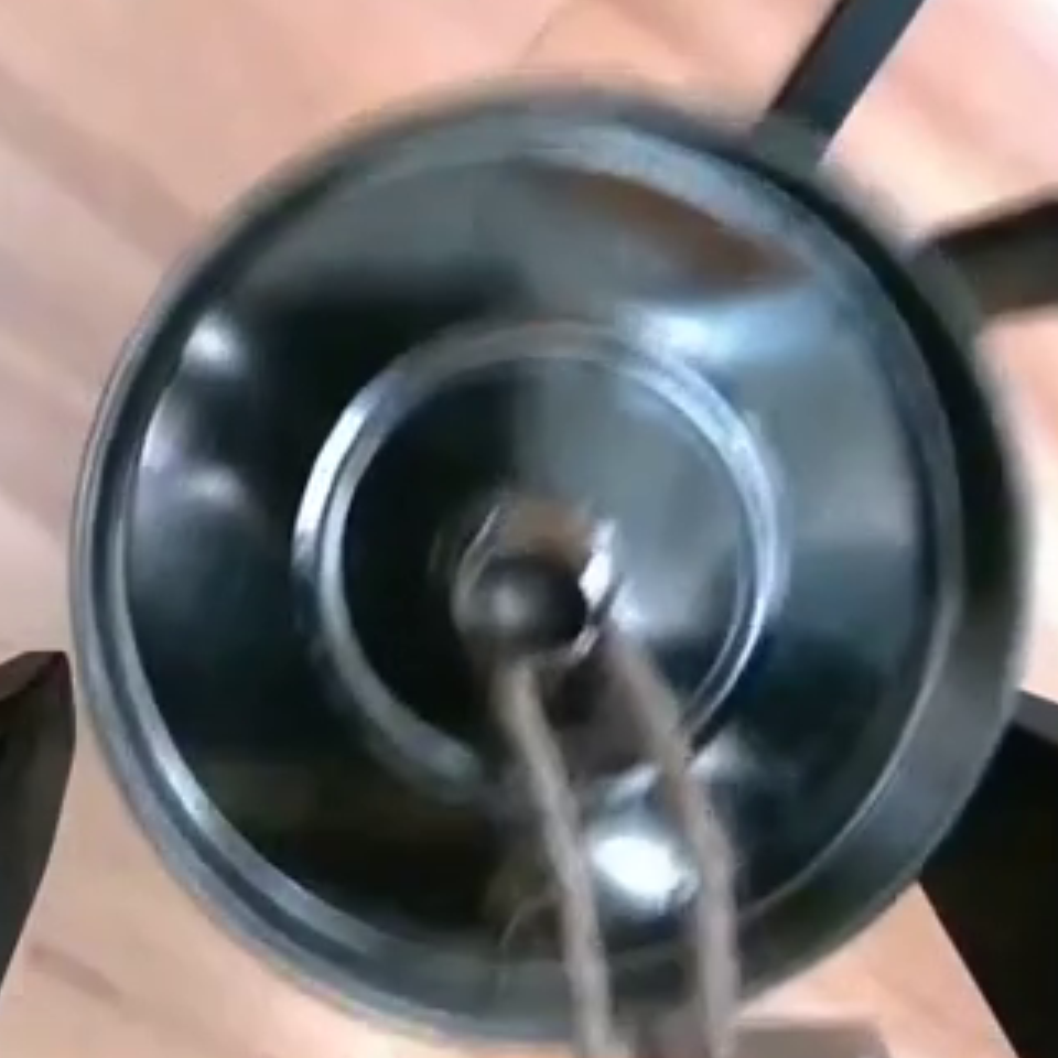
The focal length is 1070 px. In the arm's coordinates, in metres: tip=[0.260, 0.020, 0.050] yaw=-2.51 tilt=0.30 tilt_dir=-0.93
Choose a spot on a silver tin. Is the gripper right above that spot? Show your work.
Silver tin: pixel (537, 540)
Going straight down, the gripper lands at: (490, 688)
Offset right in the image ≈ 0.003 m
Offset up in the image ≈ 0.016 m
Image right, in the arm's axes = (cos(yaw), sin(yaw)) = (cos(-2.51), sin(-2.51)) = (-0.807, -0.590)
Image up, in the arm's axes = (-sin(yaw), cos(yaw)) = (0.590, -0.807)
Move = offset right × image right + offset up × image up = 0.003 × (-0.807, -0.590) + 0.016 × (0.590, -0.807) = (0.007, -0.015) m
New position = tip + move = (0.260, 0.020) + (0.007, -0.015) = (0.267, 0.005) m
Length of the move = √(0.007² + (-0.015)²) = 0.017 m
Lined up (within 0.02 m)? 0.017 < 0.02, so yes
